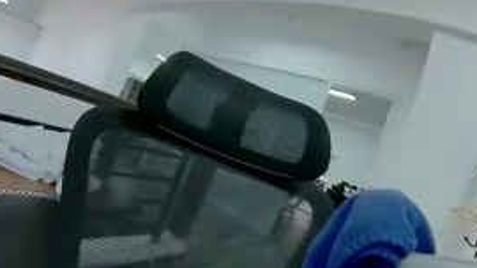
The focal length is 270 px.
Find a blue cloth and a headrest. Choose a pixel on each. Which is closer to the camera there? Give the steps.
Blue cloth: pixel (343, 267), depth ≈ 12.3 cm
Headrest: pixel (189, 97), depth ≈ 45.3 cm
Comparison: 12.3 < 45.3
Closer: blue cloth
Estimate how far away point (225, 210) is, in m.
0.493
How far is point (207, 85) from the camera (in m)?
0.468
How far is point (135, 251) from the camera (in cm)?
44.8
